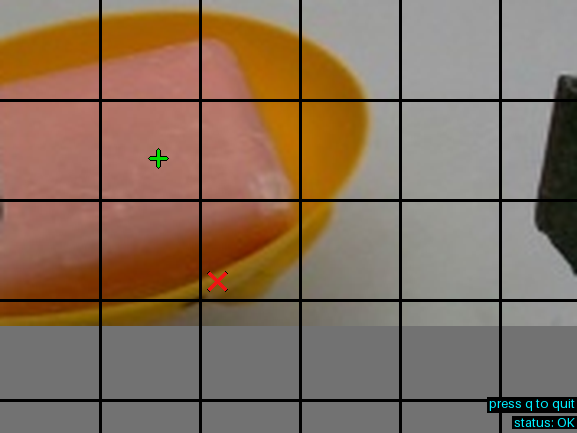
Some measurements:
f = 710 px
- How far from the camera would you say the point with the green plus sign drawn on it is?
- Roughly 6.2 inches from the viewpoint.
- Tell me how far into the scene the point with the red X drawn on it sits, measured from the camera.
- It's about 5.7 inches away.
